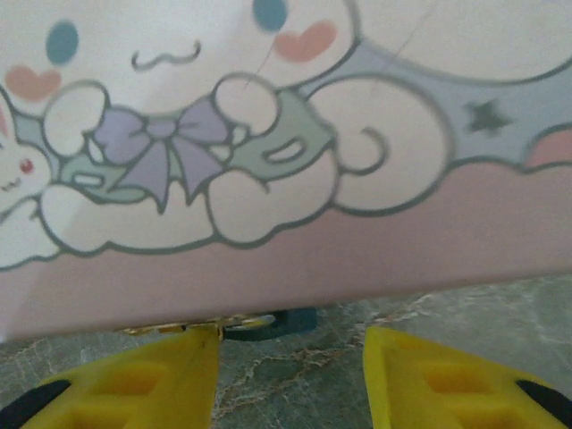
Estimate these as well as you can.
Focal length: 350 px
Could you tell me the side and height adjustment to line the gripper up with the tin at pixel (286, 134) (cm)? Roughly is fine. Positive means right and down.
[+0, -6]

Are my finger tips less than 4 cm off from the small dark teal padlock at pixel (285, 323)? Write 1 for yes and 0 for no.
1

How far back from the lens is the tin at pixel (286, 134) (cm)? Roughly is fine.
5

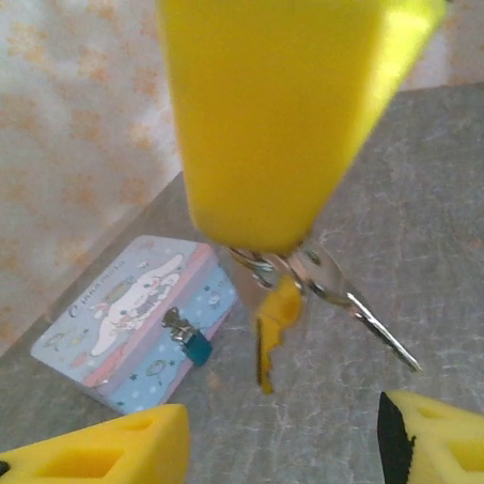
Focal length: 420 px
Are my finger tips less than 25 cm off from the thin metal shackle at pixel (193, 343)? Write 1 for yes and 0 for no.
0

